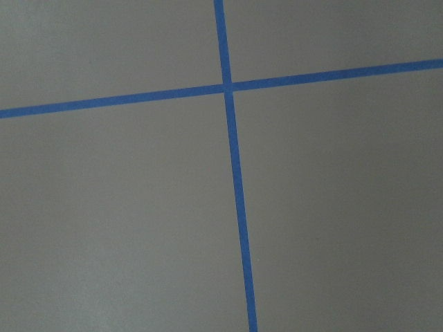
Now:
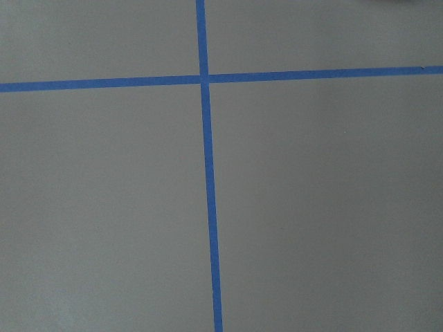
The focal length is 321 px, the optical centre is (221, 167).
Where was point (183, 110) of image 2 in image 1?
[208, 121]
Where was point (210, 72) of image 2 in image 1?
[233, 80]
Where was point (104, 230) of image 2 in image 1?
[137, 245]
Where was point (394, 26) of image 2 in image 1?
[433, 14]
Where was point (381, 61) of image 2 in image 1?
[419, 53]
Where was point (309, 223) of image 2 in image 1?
[346, 231]
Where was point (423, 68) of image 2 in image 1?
out of view
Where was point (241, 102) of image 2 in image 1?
[267, 109]
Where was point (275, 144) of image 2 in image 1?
[305, 151]
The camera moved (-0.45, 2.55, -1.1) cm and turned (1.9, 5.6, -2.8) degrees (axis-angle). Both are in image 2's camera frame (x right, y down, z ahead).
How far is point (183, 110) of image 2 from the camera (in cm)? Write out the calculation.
Same point in image 1: (208, 121)
Lens distortion: small
Without the rotation = (208, 121) rotated by (-1.9, -5.6, 2.8) degrees = (179, 130)
Shift in y = 130 − 110 = 20 px
Pixels from centre = 130 − 167 = -37 px
Depth = (focal length × move down − pixels from centre × move ahead) / shift = (321 × 2.55 − (-37) × (-1.1)) / 20 = (818.55 − 40.7) / 20 = 777.85 / 20 = 38.9 cm
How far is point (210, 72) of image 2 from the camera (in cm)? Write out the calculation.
Same point in image 1: (233, 80)
Lens distortion: small
Without the rotation = (233, 80) rotated by (-1.9, -5.6, 2.8) degrees = (206, 91)
Shift in y = 91 − 72 = 19 px
Pixels from centre = 91 − 167 = -76 px
Depth = (focal length × move down − pixels from centre × move ahead) / shift = (321 × 2.55 − (-76) × (-1.1)) / 19 = (818.55 − 83.6) / 19 = 734.95 / 19 = 38.7 cm
